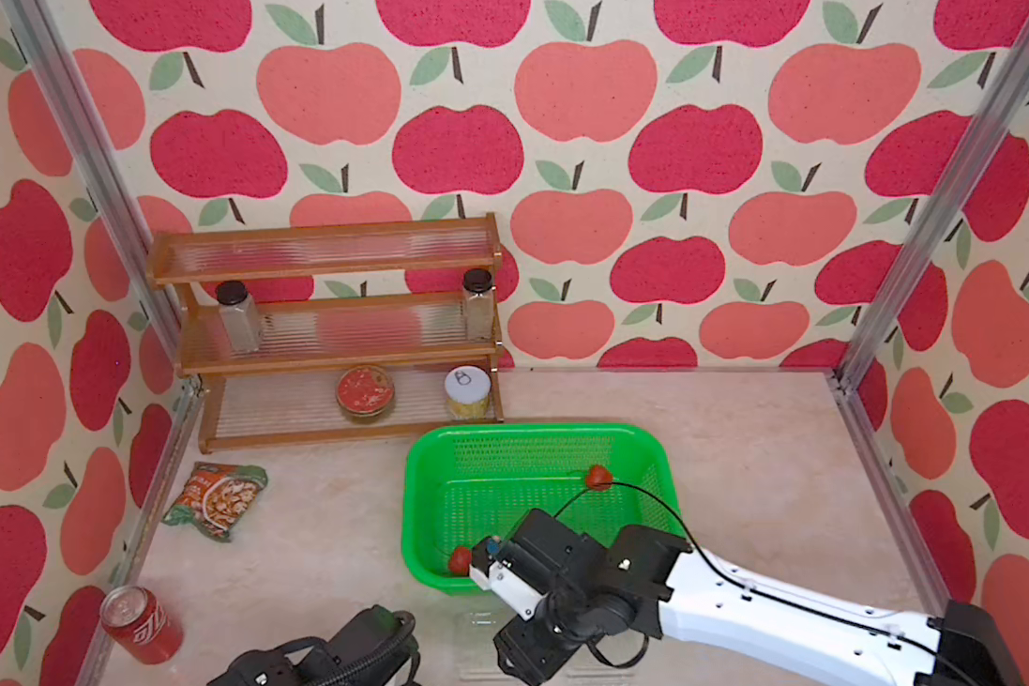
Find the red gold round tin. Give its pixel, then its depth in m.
(365, 393), 1.138 m
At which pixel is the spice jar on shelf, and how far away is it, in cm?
(478, 294), 100.2 cm
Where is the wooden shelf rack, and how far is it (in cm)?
(292, 334), 116.8 cm
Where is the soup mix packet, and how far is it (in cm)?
(217, 498), 104.0 cm
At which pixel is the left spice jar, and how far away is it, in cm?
(234, 299), 98.6 cm
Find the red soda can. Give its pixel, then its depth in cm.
(133, 617), 81.9 cm
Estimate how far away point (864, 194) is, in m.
1.015
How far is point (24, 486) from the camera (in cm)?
81.9
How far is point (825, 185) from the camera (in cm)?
100.2
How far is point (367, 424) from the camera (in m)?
1.148
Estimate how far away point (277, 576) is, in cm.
98.5
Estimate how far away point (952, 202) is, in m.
0.980
